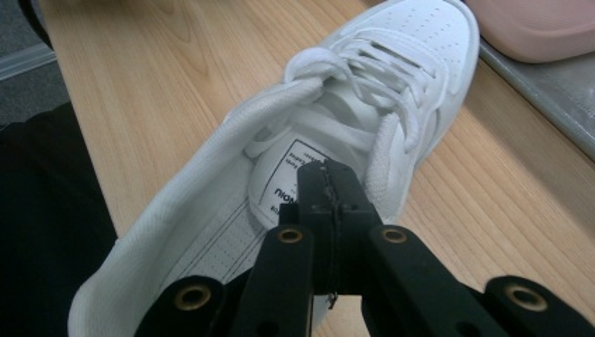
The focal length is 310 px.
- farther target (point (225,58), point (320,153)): Point (225,58)
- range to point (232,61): 10 in
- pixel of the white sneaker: (337,134)
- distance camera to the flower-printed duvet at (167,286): No flower-printed duvet visible
